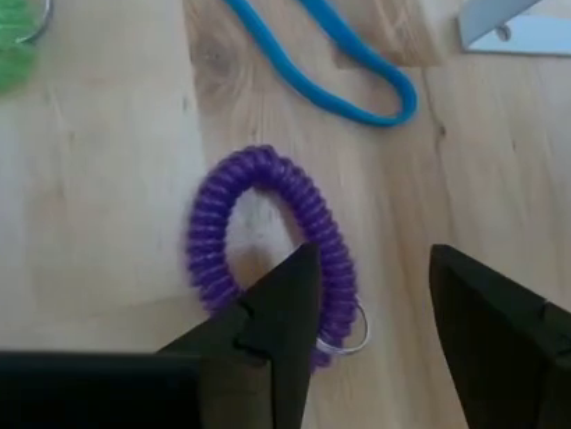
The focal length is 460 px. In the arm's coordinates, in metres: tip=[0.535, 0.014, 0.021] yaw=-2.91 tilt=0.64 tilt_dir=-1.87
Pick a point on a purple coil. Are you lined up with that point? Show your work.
Purple coil: pixel (254, 167)
Spot straight below the gripper: (344, 262)
Error right in the picture ≈ -0.027 m
Error up in the picture ≈ 0.025 m
Picture right, in the arm's axes = (cos(yaw), sin(yaw)) = (cos(-2.91), sin(-2.91)) = (-0.973, -0.230)
Picture up, in the arm's axes = (-sin(yaw), cos(yaw)) = (0.230, -0.973)
Move = error right × picture right + error up × picture up = -0.027 × (-0.973, -0.230) + 0.025 × (0.230, -0.973) = (0.032, -0.018) m
New position = tip + move = (0.535, 0.014) + (0.032, -0.018) = (0.567, -0.004) m
Distance to move = √(0.032² + (-0.018)²) = 0.037 m
Lined up (within 0.02 m)? 0.037 ≥ 0.02, so no
